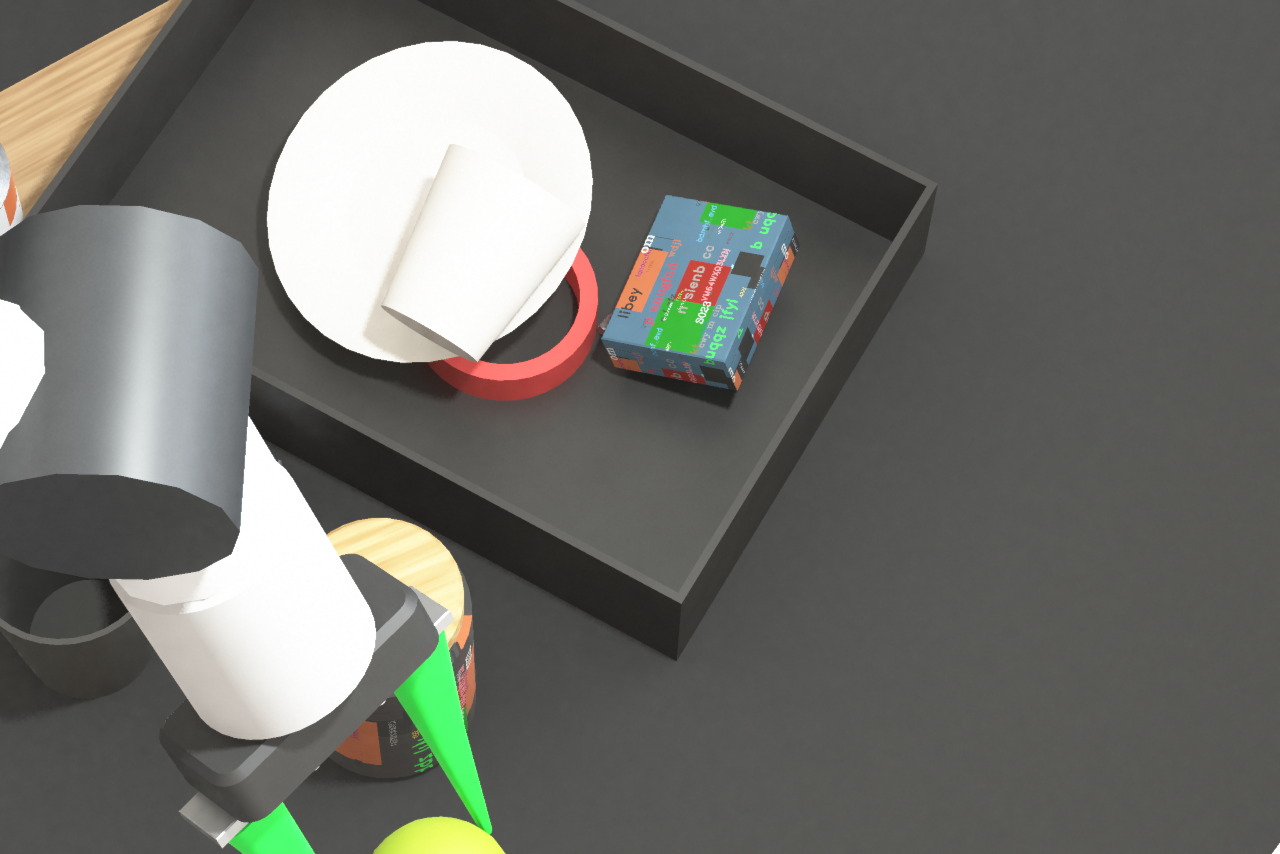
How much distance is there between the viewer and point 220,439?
1.225 m

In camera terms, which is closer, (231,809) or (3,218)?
(231,809)

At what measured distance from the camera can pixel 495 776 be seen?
72.07 inches

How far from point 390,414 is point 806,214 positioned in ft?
0.791

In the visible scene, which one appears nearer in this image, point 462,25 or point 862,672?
point 862,672

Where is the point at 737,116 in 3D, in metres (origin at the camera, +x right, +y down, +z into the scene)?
(0.050, -0.158, 1.927)

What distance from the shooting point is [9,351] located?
3.985 ft

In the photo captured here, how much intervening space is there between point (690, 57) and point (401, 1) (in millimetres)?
156

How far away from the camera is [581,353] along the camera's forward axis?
1908 mm

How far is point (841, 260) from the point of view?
6.389ft

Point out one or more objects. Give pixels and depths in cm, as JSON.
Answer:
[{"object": "plate", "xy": [389, 170], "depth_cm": 192.5}, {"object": "cup", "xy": [477, 252], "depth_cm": 181.7}]

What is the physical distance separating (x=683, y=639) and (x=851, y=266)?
22.9cm

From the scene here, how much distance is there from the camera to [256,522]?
127.6cm

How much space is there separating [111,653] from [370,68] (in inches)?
13.56

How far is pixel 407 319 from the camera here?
72.31 inches

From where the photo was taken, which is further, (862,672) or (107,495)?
(862,672)

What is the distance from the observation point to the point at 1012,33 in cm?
201.0

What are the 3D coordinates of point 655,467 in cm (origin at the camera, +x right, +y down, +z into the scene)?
(0.8, 2.0, 189.7)
